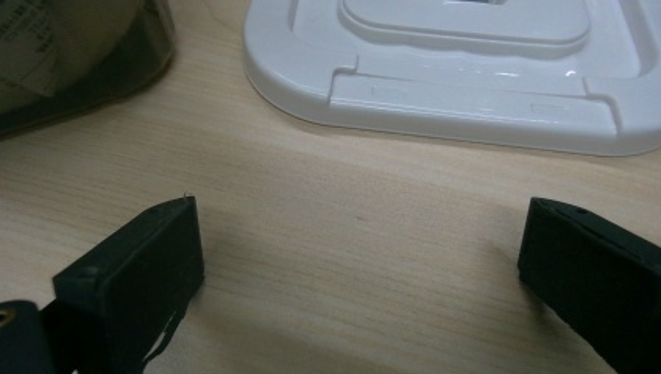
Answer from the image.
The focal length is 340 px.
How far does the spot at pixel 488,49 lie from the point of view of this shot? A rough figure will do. 13 cm
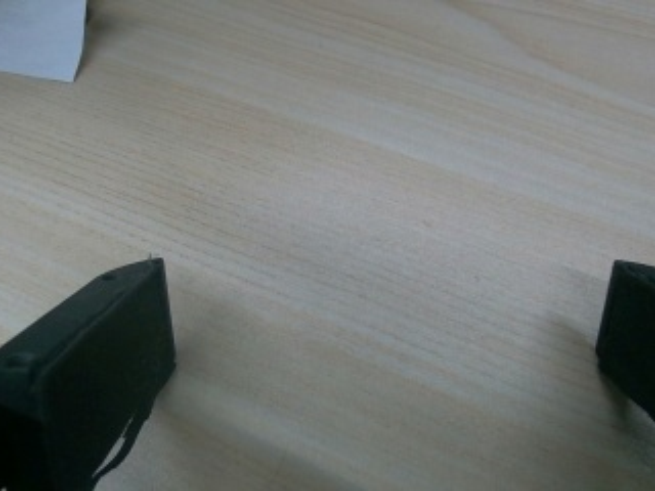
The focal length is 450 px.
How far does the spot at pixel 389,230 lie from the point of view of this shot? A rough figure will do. 11 cm
